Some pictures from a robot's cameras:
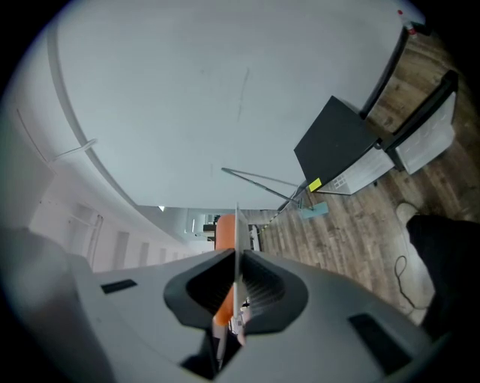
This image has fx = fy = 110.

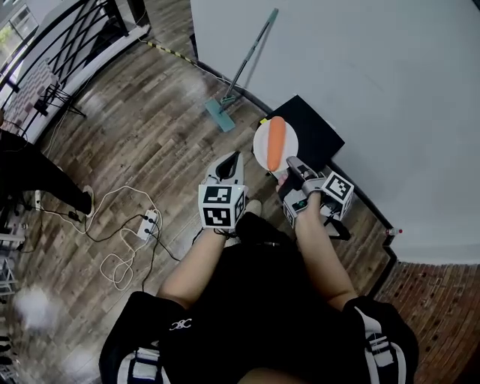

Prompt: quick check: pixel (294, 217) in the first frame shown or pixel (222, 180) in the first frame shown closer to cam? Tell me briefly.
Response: Pixel (222, 180) in the first frame shown, by the look of it.

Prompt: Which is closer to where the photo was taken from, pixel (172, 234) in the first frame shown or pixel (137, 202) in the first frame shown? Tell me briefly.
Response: Pixel (137, 202) in the first frame shown, by the look of it.

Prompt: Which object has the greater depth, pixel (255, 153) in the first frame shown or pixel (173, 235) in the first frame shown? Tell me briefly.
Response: That would be pixel (173, 235) in the first frame shown.

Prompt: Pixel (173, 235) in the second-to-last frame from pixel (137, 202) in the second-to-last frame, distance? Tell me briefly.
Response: Looks like 212.8 cm.

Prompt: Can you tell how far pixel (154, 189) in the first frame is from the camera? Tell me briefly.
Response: About 97.9 cm from the camera.

